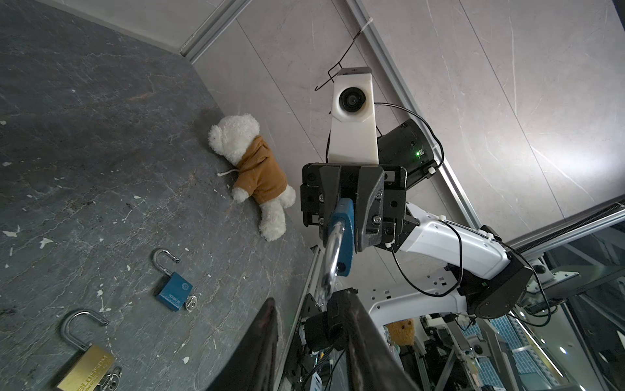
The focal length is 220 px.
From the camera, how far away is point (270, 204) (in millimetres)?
568

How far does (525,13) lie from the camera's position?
0.530m

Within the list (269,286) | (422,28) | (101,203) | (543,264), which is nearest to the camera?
(101,203)

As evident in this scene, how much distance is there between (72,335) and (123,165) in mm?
216

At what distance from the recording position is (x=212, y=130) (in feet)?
1.678

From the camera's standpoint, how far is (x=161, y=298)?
288 mm

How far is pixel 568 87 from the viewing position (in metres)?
0.549

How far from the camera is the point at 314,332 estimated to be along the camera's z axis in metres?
0.458

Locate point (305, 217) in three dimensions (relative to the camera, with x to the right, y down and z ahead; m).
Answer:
(-0.007, 0.033, 0.235)

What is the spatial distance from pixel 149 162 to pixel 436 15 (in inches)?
28.85

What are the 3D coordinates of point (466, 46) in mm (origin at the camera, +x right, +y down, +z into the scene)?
(403, -336, 568)

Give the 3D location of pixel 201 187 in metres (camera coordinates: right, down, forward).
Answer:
(-0.230, 0.005, 0.456)

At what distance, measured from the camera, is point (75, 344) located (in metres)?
0.213

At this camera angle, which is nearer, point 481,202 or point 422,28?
point 422,28

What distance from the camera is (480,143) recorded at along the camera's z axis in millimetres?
615

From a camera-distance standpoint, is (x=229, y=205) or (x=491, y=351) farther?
(x=491, y=351)

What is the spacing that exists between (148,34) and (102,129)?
37.3cm

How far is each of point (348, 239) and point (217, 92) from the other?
757mm

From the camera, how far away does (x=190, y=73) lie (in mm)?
630

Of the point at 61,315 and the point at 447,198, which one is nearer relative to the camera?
the point at 61,315

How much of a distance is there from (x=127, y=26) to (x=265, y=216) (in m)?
0.531

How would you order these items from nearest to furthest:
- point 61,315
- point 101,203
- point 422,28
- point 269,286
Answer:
point 61,315 < point 101,203 < point 269,286 < point 422,28

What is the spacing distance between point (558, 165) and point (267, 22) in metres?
0.900
